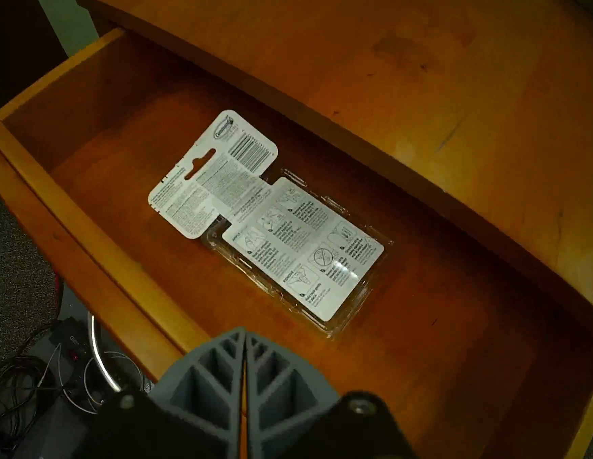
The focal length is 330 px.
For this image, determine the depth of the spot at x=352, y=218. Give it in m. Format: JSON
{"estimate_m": 0.273}
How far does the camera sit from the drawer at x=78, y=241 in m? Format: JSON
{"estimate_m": 0.166}
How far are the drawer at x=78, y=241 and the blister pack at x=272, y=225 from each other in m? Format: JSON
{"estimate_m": 0.126}
